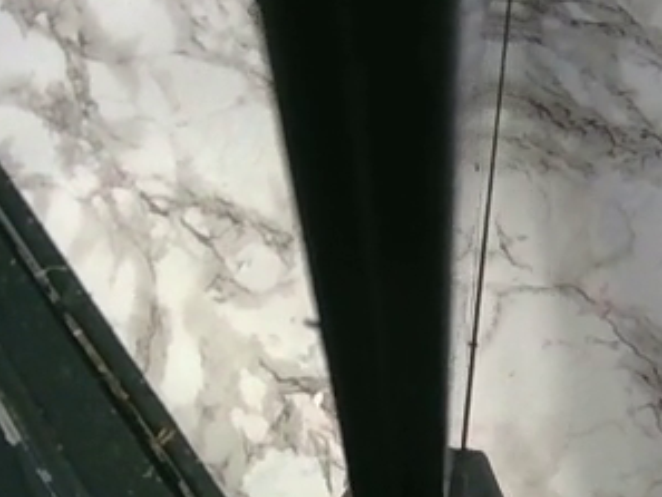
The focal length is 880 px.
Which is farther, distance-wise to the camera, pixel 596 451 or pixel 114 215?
pixel 114 215

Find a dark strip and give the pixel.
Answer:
(362,150)

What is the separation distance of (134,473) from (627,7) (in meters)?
0.353

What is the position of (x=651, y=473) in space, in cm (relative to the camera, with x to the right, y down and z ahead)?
(13.0, 9.1, 33.4)

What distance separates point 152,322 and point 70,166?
14.3cm

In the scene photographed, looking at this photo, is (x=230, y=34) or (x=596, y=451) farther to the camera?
(x=230, y=34)

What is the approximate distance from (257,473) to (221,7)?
0.950 feet

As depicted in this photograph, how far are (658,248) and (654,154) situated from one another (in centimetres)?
4.4

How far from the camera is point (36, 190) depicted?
0.617 m

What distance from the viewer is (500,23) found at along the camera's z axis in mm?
448

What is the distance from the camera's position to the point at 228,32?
0.560 m

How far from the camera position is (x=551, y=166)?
0.406 metres

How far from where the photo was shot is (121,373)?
0.524 m

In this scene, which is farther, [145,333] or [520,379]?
[145,333]

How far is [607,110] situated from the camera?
399mm

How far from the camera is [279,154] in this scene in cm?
50.5

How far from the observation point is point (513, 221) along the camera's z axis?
40.8 centimetres

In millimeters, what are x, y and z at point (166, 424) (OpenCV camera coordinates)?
(-90, 98, 494)
